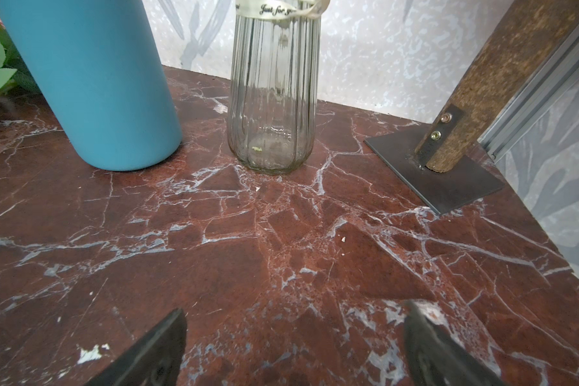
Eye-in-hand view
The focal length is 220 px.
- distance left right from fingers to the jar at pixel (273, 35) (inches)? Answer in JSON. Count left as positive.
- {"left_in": 0.7}
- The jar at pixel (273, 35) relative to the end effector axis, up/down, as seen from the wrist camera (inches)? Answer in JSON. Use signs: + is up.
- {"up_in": 4.5}
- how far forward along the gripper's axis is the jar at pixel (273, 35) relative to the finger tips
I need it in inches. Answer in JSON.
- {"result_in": 5.3}
